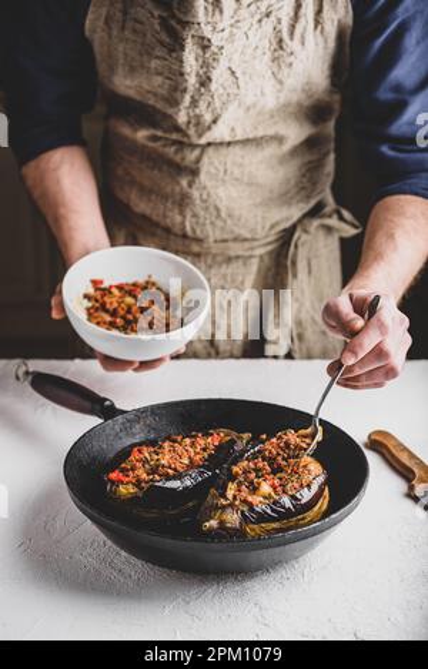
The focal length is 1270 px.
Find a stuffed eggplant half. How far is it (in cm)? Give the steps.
Pixel: (171, 472)
Opposite edges: (110, 495), (244, 442)
Apparent size = sqrt((244 - 110)^2 + (495 - 442)^2) = 144 px
True size ≈ 12.6 cm
Distance from the camera = focal length * true size / apparent size = 1270 * 12.6 / 144 = 111.1 cm
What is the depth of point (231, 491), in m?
1.064
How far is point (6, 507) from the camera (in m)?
1.163
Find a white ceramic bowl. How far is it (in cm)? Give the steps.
Pixel: (134, 271)
Opposite edges: (63, 293), (209, 307)
Apparent size = sqrt((209 - 63)^2 + (307 - 293)^2) = 147 px
True size ≈ 16.2 cm
Distance from the camera = focal length * true size / apparent size = 1270 * 16.2 / 147 = 140.0 cm
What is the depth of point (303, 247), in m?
1.596
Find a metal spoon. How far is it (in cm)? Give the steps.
Pixel: (333, 382)
Opposite edges: (306, 454), (377, 295)
Apparent size = sqrt((377 - 306)^2 + (454 - 295)^2) = 174 px
True size ≈ 15.9 cm
Distance from the camera = focal length * true size / apparent size = 1270 * 15.9 / 174 = 116.1 cm
